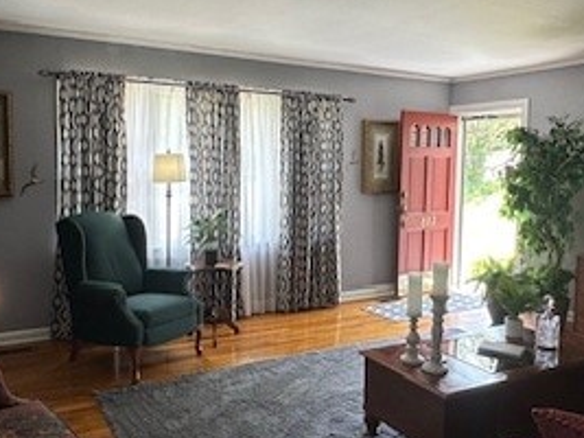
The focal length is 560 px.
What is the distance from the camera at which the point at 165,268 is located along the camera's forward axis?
433cm

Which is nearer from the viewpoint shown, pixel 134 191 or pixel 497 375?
pixel 497 375

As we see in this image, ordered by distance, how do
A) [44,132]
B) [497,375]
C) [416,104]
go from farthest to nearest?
[416,104] > [44,132] > [497,375]

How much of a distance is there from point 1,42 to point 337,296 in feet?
12.0

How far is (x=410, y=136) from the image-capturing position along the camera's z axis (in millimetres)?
5654

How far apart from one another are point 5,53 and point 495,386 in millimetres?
3890

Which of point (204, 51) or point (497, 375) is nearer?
point (497, 375)

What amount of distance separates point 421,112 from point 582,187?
175 centimetres

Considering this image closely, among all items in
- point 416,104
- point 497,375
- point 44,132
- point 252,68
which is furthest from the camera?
point 416,104

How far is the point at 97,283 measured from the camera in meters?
3.69

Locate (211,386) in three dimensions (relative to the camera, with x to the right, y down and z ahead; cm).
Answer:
(-51, 104, 354)

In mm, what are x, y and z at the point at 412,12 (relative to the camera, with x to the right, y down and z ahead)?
(753, -1309, 3466)

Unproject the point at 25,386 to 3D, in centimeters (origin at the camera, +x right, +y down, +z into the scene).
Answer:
(-168, 104, 351)

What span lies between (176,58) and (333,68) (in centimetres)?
157

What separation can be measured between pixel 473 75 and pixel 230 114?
2.75 meters

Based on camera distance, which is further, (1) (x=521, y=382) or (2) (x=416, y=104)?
(2) (x=416, y=104)

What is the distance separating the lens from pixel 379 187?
19.0 feet

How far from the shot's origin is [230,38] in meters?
4.31

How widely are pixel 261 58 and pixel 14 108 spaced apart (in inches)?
82.2

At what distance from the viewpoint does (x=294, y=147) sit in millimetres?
5194

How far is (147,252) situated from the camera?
14.6ft

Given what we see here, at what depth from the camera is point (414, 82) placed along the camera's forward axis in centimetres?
588

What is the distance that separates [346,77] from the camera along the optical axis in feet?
17.9
